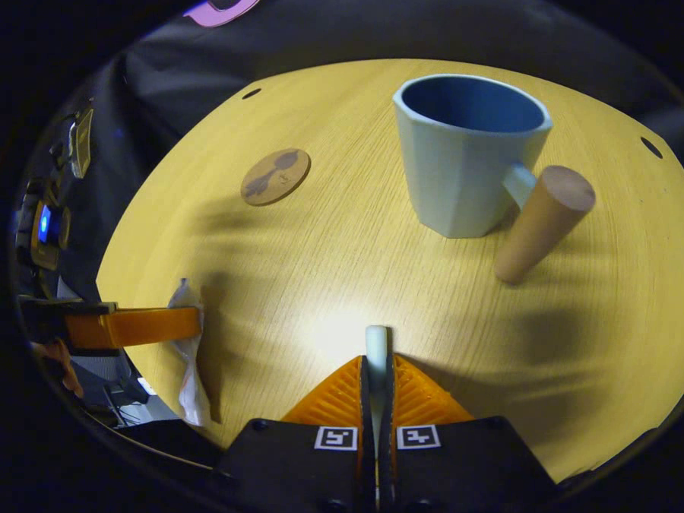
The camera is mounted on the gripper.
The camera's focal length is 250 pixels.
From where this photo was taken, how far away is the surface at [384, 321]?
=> 142 millimetres
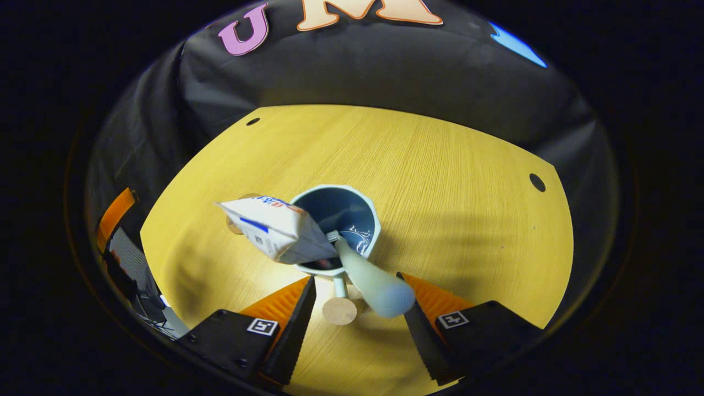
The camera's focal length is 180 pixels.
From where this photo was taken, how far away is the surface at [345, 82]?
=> 381 millimetres
